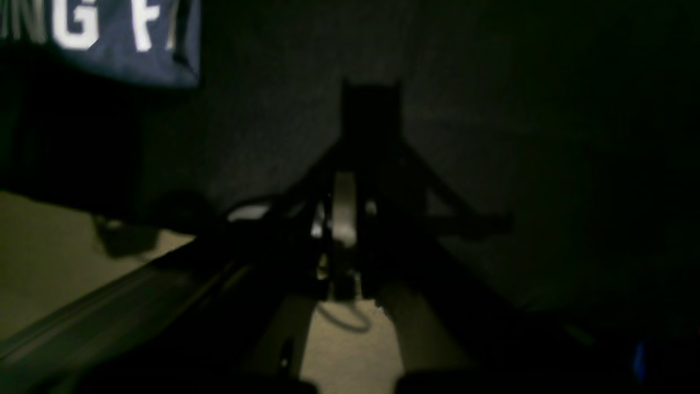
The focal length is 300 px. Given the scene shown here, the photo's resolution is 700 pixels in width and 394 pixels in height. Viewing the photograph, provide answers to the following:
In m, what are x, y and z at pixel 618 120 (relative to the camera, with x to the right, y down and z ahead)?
(0.155, -0.045, 0.172)

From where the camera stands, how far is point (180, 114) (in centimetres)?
18.0

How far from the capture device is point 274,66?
0.573ft

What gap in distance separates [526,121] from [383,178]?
0.290 feet

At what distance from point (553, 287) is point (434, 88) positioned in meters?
0.144

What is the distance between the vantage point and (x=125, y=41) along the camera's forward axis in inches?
6.82

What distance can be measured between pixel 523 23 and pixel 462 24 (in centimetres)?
3.3

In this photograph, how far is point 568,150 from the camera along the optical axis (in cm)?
17.5

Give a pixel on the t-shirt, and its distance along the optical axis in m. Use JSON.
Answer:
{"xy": [109, 44], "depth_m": 0.174}

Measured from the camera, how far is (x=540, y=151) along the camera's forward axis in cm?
17.6

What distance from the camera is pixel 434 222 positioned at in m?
0.184

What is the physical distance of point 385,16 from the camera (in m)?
0.167

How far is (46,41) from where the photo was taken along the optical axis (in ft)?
0.569

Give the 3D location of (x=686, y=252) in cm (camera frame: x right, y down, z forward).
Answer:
(21.1, 3.5, 18.4)

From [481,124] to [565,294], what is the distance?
0.121m
